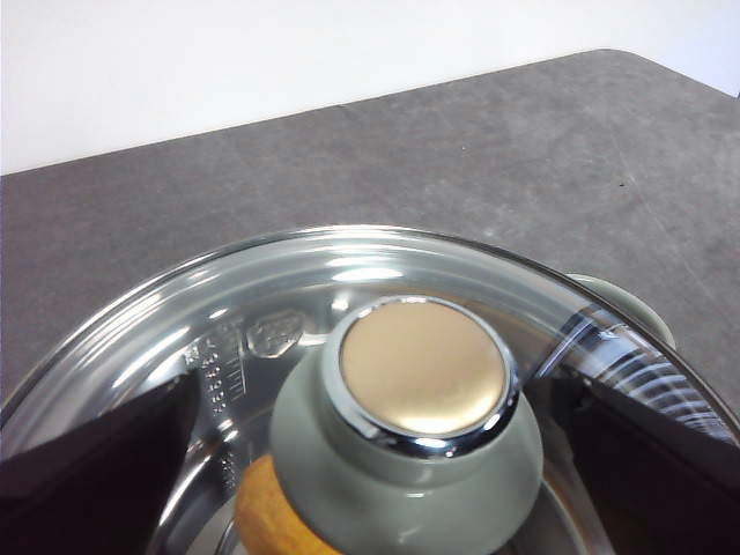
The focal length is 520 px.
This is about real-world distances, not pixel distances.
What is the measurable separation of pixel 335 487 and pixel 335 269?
12.3cm

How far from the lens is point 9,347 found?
1.164 ft

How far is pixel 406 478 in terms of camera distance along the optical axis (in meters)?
0.117

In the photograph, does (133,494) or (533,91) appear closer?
(133,494)

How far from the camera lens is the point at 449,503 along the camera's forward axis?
0.120m

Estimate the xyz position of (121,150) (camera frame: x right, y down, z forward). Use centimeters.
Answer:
(-26.0, -12.9, 53.5)

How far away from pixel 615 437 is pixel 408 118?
57.7 cm

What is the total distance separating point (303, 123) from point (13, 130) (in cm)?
28.1

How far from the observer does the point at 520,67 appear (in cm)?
78.1

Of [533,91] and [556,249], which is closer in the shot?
[556,249]

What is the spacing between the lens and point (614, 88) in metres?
0.753

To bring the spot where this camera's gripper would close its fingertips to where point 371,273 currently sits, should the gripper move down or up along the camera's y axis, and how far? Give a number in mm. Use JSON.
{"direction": "up", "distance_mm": 29}

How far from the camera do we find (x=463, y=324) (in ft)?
0.454

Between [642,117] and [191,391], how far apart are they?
72.5 cm

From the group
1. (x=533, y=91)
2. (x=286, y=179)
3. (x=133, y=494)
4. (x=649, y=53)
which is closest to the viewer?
(x=133, y=494)

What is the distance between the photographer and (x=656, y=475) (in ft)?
0.306

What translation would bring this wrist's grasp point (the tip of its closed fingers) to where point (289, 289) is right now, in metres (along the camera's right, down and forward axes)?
(-0.038, -0.022, 0.094)

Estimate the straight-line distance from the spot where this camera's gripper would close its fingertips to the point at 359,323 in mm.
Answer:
16

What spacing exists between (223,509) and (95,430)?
14.5 cm

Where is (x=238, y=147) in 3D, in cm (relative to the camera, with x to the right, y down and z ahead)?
(-14.8, -13.9, 55.7)

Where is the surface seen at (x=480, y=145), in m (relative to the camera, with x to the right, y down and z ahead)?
(0.117, -0.153, 0.602)

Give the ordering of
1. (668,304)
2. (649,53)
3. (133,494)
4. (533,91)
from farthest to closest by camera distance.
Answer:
1. (649,53)
2. (533,91)
3. (668,304)
4. (133,494)

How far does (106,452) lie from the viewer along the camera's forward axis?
0.092 metres

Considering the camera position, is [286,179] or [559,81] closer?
[286,179]

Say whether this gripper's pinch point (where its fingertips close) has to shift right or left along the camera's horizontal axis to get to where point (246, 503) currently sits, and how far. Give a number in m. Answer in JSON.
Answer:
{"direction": "left", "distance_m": 0.039}

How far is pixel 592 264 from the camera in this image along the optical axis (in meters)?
0.464
